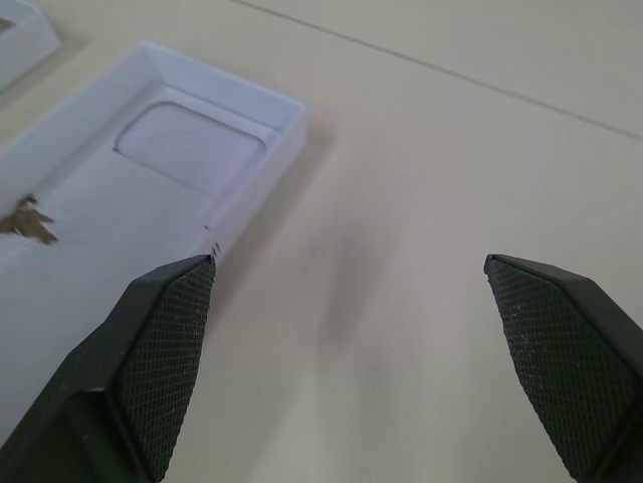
Give me the range from the camera to the spot at pixel 91,169. Use a full sentence.

The camera's distance to the spot at pixel 91,169 comes out to 21.9 centimetres.

what depth is the lid at 122,190 at
Use a full sentence.

The camera depth at the lid at 122,190 is 21.2 centimetres.

Is the spot at pixel 315,465 more remote from the camera than the spot at pixel 369,193?

No

I want the one farther from the camera, the spot at pixel 289,199 or the spot at pixel 35,57. Use a full sentence.

Comparing the spot at pixel 35,57 and the spot at pixel 289,199, the more distant object is the spot at pixel 35,57.

What's the length of the vector from the spot at pixel 369,193 to the lid at 122,190? Use a full sentence.

The distance separating the spot at pixel 369,193 and the lid at 122,190 is roughly 13.3 centimetres.

how far is the spot at pixel 316,142 from the spot at pixel 52,189 in real life
Use a full sentence.

From the spot at pixel 52,189 to the spot at pixel 316,142 it is 14.6 centimetres.

distance from camera to the spot at pixel 316,142? Use a full sentence.

The camera depth at the spot at pixel 316,142 is 23.0 centimetres.

From where this photo was taken, how far away is the spot at pixel 52,189? Use a full sentence.

The z-distance from the camera to the spot at pixel 52,189 is 21.0 centimetres.

